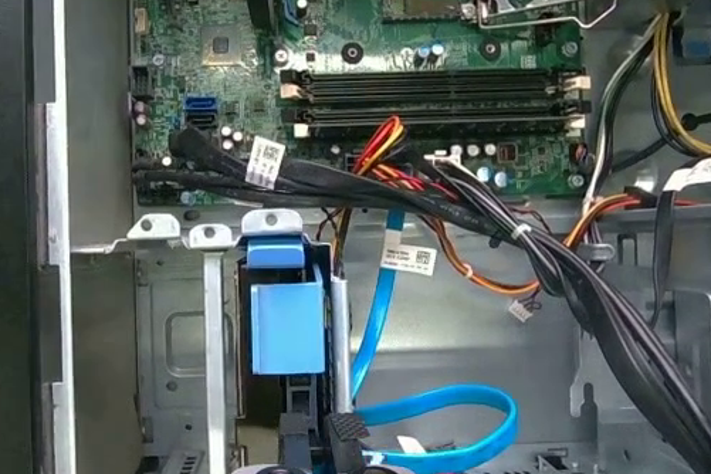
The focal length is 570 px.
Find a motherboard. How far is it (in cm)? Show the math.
Position in the image: (302, 7)
Endpoints: (132, 37), (579, 37)
Apparent size = 579 − 132 = 447 px
Actual size ≈ 24.2 cm
Distance = focal length × actual size / apparent size = 570 × 24.2 / 447 = 30.9 cm
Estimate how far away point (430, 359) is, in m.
0.318
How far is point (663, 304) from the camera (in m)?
0.240
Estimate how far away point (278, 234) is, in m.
0.164
